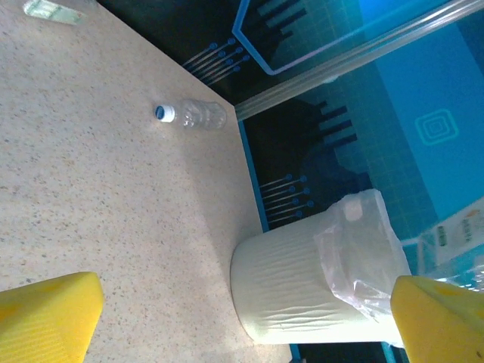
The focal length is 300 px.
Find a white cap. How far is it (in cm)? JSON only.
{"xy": [165, 111], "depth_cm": 51.8}
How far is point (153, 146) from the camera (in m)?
0.504
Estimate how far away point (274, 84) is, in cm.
87.4
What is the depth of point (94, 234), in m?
0.352
